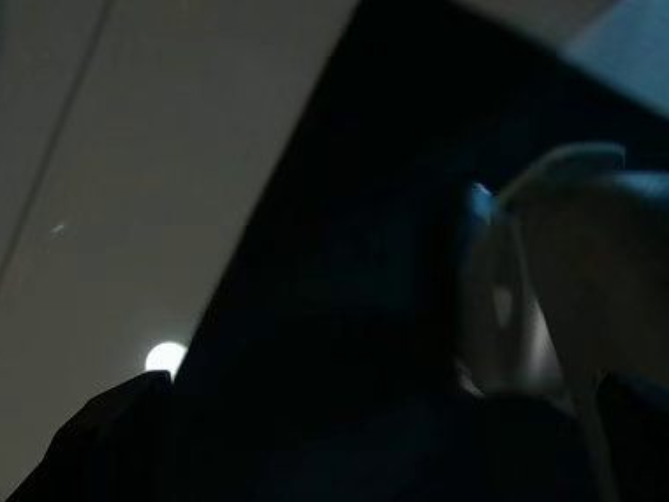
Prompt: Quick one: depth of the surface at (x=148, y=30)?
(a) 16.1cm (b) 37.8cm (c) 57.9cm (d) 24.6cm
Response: c

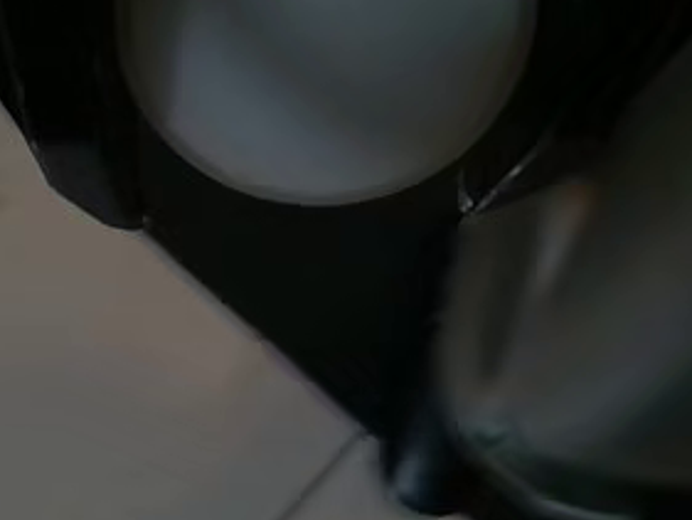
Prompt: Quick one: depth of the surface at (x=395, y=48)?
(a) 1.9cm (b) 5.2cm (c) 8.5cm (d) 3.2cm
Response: c

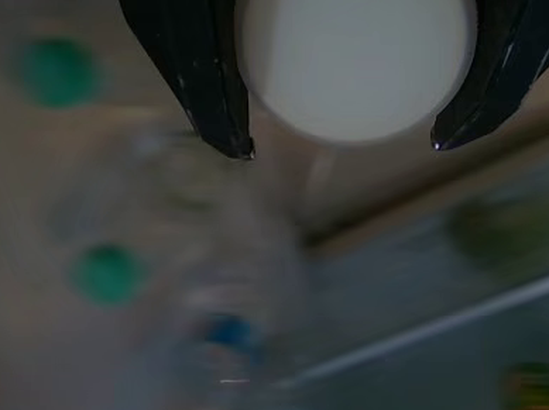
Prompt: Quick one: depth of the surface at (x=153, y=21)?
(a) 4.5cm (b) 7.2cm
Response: b

